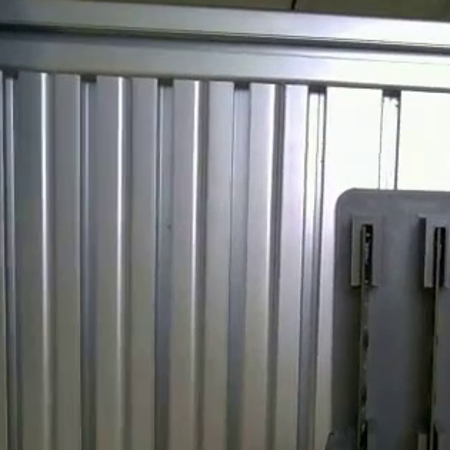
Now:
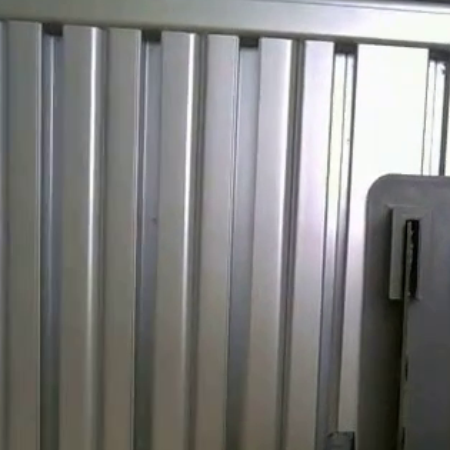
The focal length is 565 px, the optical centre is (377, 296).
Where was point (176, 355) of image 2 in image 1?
[188, 332]
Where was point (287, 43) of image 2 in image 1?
[272, 87]
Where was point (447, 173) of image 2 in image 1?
[399, 187]
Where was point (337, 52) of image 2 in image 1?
[311, 92]
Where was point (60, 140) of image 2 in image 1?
[95, 166]
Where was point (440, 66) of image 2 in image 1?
[394, 101]
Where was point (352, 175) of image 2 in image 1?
[324, 189]
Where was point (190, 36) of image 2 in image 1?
[195, 83]
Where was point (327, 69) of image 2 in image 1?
[303, 107]
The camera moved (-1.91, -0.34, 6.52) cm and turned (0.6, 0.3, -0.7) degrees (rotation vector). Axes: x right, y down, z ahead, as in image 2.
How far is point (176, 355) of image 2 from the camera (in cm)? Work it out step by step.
Match in image 1: (188, 332)
Lens distortion: small
Corrected for the turn = (188, 332) rotated by (-0.6, -0.3, 0.7) degrees = (184, 336)
Shift in y = 336 - 355 = -19 px
Pixels from centre = 336 - 296 = 40 px
Depth = (focal length · move down - pixels from centre · move ahead) / shift = (565 · (-0.34) - 40 · 6.52) / (-19) = (-192.1 - 260.8) / (-19) = -452.9 / (-19) = 23.8 cm
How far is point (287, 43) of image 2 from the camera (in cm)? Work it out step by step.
Match in image 1: (272, 87)
Lens distortion: small
Corrected for the turn = (272, 87) rotated by (-0.6, -0.3, 0.7) degrees = (272, 92)
Shift in y = 92 - 43 = 49 px
Pixels from centre = 92 - 296 = -204 px
Depth = (focal length · move down - pixels from centre · move ahead) / shift = (565 · (-0.34) - (-204) · 6.52) / 49 = (-192.1 - (-1330.08)) / 49 = 1137.98 / 49 = 23.2 cm
